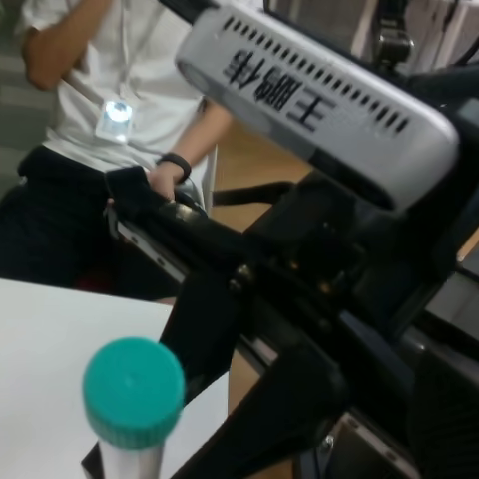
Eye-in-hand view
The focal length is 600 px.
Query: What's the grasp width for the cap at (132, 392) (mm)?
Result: Close to 20 millimetres.
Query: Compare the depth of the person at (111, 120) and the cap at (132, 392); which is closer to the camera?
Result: The cap is nearer.
